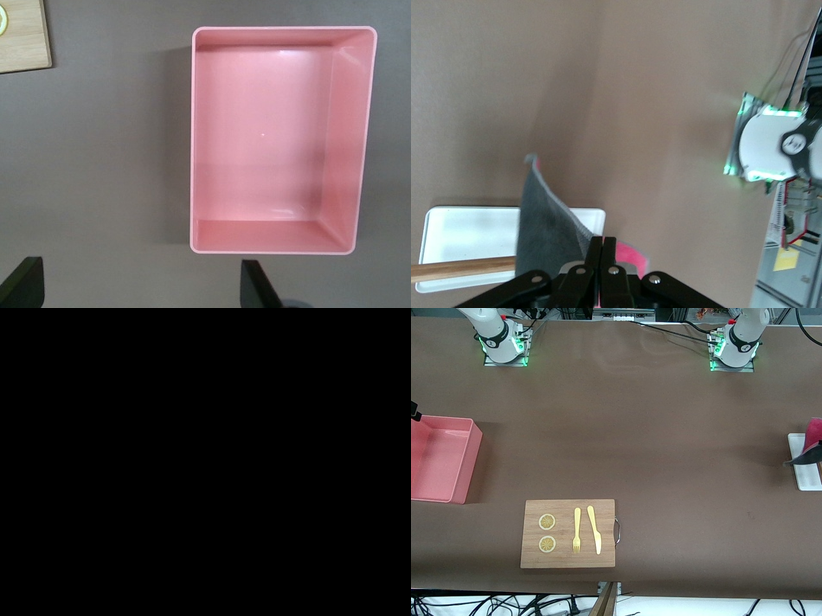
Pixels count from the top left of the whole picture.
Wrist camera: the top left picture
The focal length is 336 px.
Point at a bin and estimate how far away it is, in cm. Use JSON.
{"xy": [278, 133], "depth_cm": 55.5}
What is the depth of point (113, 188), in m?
0.583
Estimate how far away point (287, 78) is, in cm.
53.9
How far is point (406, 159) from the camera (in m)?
0.553
